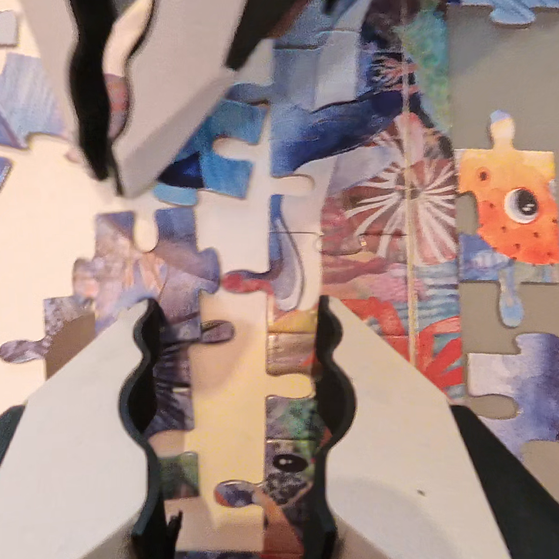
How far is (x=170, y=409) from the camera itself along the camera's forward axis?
0.471 feet

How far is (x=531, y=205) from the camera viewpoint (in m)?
0.177

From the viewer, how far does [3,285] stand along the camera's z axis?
0.152m

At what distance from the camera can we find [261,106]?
0.180m

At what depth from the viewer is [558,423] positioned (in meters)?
0.154

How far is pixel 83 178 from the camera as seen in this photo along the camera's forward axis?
0.544 ft

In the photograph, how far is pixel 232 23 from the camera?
109mm

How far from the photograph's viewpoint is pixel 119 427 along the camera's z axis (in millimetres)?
81
